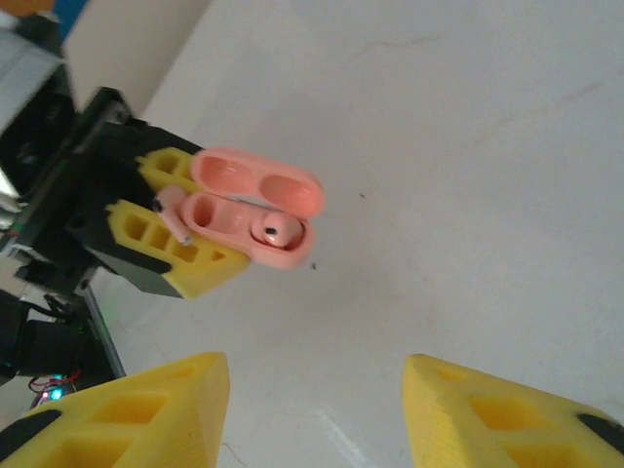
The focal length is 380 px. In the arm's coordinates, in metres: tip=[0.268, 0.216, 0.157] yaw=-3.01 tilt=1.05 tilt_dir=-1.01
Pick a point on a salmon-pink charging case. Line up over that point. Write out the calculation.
Salmon-pink charging case: at (226, 173)
Where the gripper would land: (476, 395)
Error right in the image: about -0.056 m
Error up in the image: about 0.088 m
Image right, in the arm's axes = (cos(yaw), sin(yaw)) = (cos(-3.01), sin(-3.01)) = (-0.991, -0.131)
Image up, in the arm's axes = (-sin(yaw), cos(yaw)) = (0.131, -0.991)
Move = error right * image right + error up * image up = -0.056 * (-0.991, -0.131) + 0.088 * (0.131, -0.991) = (0.067, -0.080) m
Target = tip + move = (0.268, 0.216) + (0.067, -0.080) = (0.335, 0.136) m
Distance to move = sqrt(0.067^2 + (-0.080)^2) = 0.104 m
Lined up to begin with (within 0.02 m)? 0.104 >= 0.02, so no
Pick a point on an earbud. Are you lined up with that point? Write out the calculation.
Earbud: at (168, 202)
Where the gripper would land: (476, 395)
Error right in the image: about -0.081 m
Error up in the image: about 0.076 m
Image right, in the arm's axes = (cos(yaw), sin(yaw)) = (cos(-3.01), sin(-3.01)) = (-0.991, -0.131)
Image up, in the arm's axes = (-sin(yaw), cos(yaw)) = (0.131, -0.991)
Move = error right * image right + error up * image up = -0.081 * (-0.991, -0.131) + 0.076 * (0.131, -0.991) = (0.090, -0.065) m
Target = tip + move = (0.268, 0.216) + (0.090, -0.065) = (0.358, 0.151) m
Distance to move = sqrt(0.090^2 + (-0.065)^2) = 0.111 m
Lined up (within 0.02 m)? 0.111 >= 0.02, so no
